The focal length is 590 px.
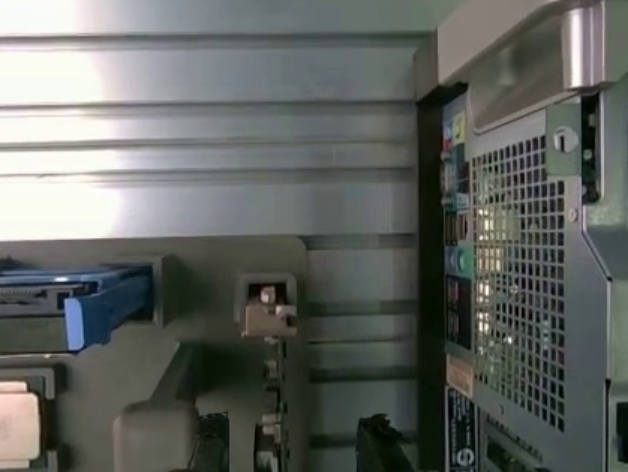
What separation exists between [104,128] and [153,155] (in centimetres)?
3.3

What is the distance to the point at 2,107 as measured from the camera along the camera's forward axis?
13.16 inches

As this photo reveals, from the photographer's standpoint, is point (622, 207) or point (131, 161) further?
point (131, 161)

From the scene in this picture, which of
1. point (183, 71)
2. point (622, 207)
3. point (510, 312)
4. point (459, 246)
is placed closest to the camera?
point (622, 207)

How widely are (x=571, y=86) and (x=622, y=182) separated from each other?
0.038 metres

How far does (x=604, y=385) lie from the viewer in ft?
0.640

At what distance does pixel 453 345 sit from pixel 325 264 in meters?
0.085

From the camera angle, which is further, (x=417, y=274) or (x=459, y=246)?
(x=417, y=274)

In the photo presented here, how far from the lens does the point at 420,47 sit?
33.9 centimetres

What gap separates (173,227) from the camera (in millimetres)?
344

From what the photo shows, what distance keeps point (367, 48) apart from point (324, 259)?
128 millimetres

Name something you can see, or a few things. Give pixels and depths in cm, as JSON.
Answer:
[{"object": "holder", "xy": [135, 367], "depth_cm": 33.5}]

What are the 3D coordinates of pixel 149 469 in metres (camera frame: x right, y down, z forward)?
(-0.057, 0.082, 0.199)

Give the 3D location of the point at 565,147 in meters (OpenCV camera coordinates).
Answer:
(0.085, -0.030, 0.208)

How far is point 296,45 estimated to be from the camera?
13.85 inches

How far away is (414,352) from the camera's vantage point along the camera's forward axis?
1.181 feet

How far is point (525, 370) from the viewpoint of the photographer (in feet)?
0.823

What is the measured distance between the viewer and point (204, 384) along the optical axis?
1.119ft
